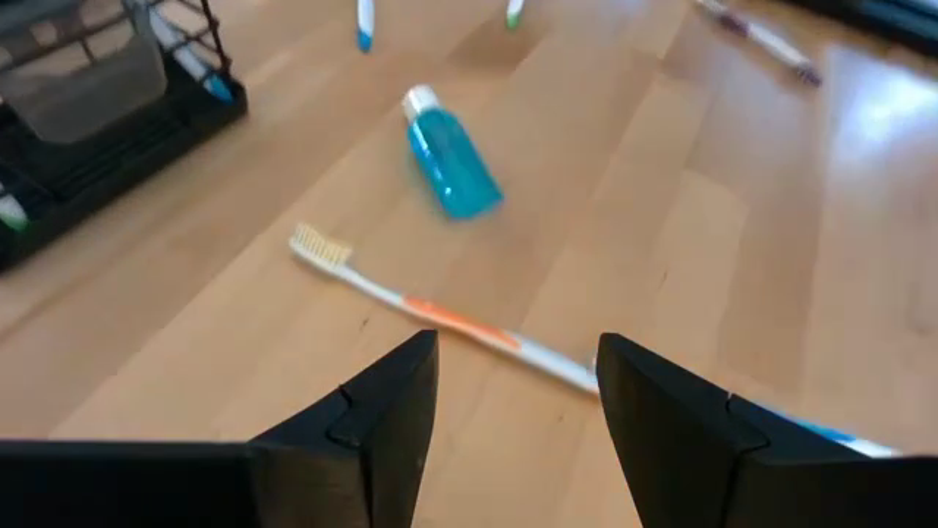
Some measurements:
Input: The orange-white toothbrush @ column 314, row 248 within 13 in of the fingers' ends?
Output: Yes
